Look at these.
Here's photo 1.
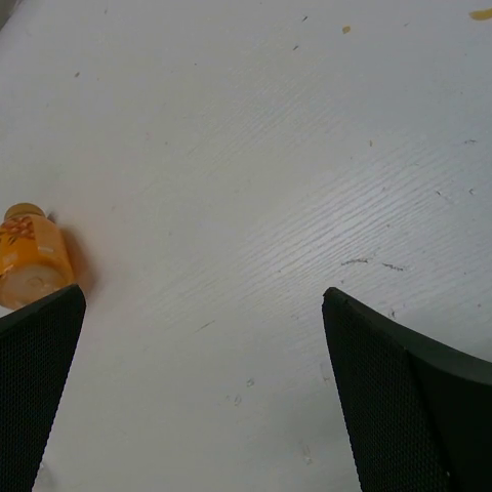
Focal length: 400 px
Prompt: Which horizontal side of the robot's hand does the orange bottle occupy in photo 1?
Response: Left.

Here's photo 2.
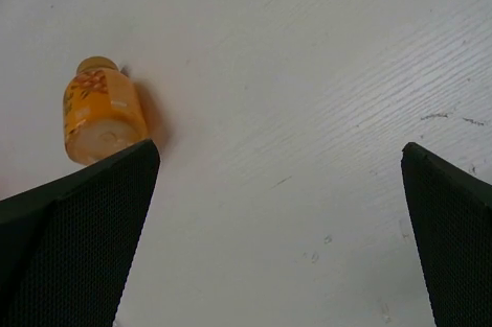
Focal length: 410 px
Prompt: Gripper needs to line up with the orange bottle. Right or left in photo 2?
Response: Left.

